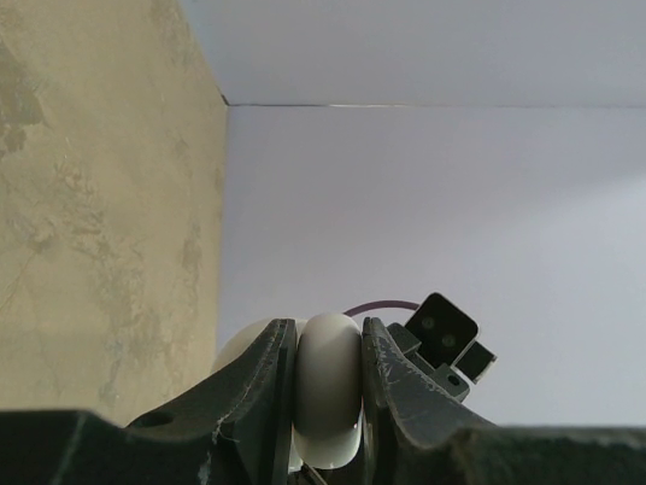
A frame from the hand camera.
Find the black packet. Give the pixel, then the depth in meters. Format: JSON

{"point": null, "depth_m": null}

Is a white case in the frame? Format: JSON

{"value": true}

